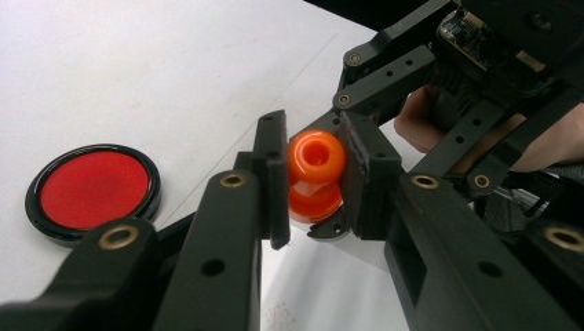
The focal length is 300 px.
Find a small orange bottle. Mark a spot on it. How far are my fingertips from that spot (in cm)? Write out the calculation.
Where the fingertips would meet: at (305, 152), depth ~ 10.8 cm
Small orange bottle: at (314, 149), depth ~ 10.3 cm
Ahead = object depth - fingertip depth = 10.3 - 10.8 = -0.5 cm
Right of the fingertips ~ 0.3 cm
Down from the fingertips ~ -0.1 cm
Straight-line distance = sqrt(ahead**2 + right**2 + down**2) = sqrt((-0.5)**2 + 0.3**2 + (-0.1)**2) = 0.6 cm
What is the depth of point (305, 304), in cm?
17.2
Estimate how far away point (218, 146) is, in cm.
23.3
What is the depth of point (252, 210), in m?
0.066
